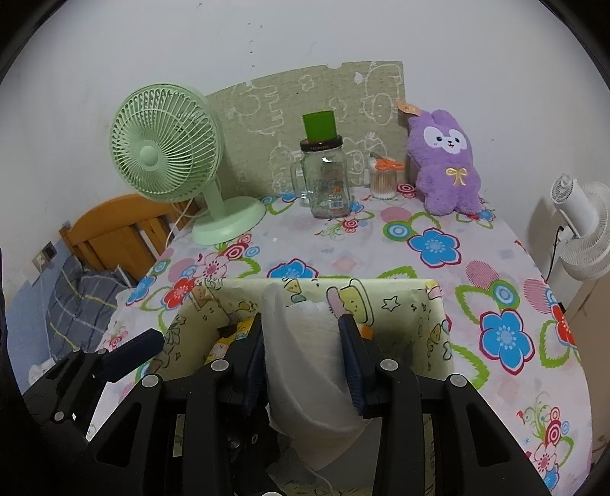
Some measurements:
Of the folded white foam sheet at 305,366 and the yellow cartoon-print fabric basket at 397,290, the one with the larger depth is the yellow cartoon-print fabric basket.
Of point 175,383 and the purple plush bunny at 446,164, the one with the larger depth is the purple plush bunny at 446,164.
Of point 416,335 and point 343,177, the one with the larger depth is point 343,177.
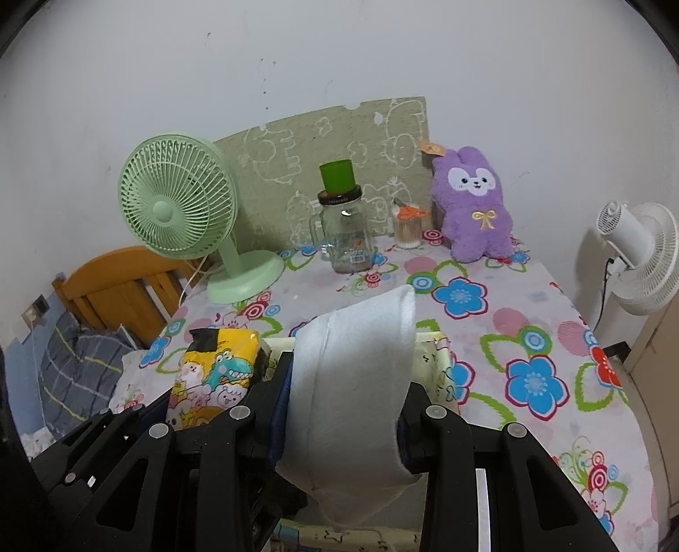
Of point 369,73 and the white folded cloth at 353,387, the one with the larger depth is point 369,73.
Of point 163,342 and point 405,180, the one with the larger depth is point 405,180.
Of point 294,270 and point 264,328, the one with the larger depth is point 294,270.
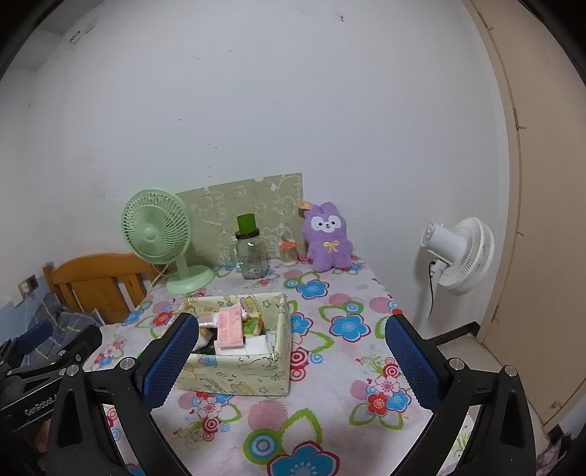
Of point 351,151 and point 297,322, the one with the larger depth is point 351,151.
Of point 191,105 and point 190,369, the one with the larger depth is point 191,105.
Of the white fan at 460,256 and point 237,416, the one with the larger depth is the white fan at 460,256.
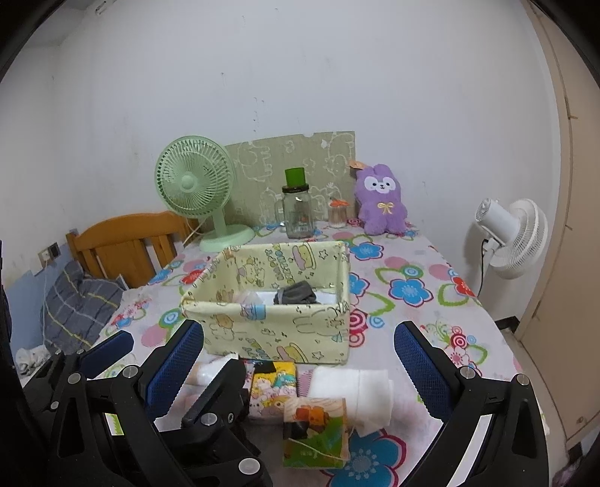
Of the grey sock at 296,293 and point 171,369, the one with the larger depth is the grey sock at 296,293.
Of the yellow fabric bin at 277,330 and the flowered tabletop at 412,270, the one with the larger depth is the flowered tabletop.
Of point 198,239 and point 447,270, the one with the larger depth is point 198,239.
